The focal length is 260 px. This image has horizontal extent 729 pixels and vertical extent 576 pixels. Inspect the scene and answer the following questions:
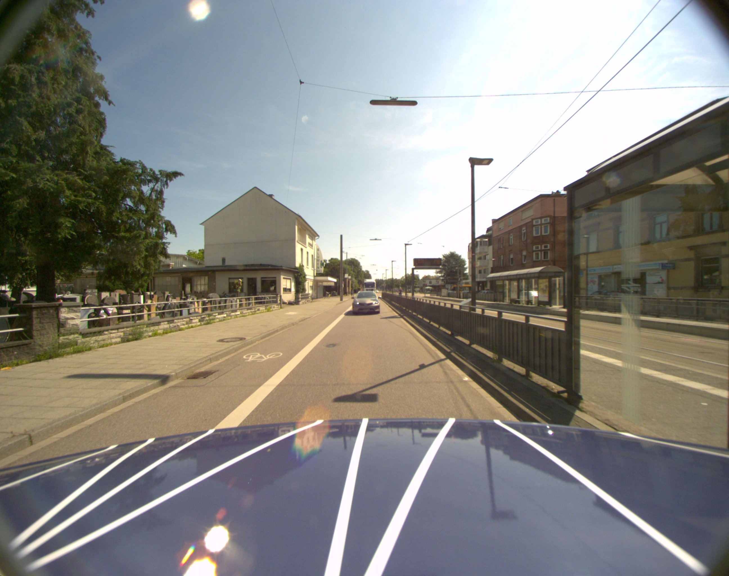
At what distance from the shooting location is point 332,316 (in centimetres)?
1641

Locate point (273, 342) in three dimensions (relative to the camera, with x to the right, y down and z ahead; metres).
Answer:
(-3.05, 1.70, 8.48)

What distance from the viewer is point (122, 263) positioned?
9.33 metres

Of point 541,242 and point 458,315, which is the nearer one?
point 458,315

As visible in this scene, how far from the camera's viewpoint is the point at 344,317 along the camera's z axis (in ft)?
51.4

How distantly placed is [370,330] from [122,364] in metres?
7.34

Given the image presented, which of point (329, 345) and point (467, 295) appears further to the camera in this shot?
point (467, 295)

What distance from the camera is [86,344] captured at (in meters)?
6.02

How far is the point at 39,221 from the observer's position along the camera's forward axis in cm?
734

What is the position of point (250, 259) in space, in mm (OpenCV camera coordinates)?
(-13729, -3683, 30410)

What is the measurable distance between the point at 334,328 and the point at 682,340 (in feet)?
40.7

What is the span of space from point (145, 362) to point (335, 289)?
52.4 meters

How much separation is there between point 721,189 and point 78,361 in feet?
32.3

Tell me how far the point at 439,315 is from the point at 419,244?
15.8 meters

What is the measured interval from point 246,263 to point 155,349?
25.6 meters

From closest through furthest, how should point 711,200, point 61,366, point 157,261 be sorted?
point 711,200, point 61,366, point 157,261

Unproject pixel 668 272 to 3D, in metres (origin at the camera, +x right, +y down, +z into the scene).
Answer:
(23.77, -1.46, 20.13)

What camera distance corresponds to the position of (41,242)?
8.17m

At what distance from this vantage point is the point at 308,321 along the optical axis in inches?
563

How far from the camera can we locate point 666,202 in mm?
2925

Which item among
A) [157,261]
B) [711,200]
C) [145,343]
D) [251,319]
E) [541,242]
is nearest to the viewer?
[711,200]

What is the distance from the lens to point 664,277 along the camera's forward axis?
800 inches

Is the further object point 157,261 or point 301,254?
point 301,254
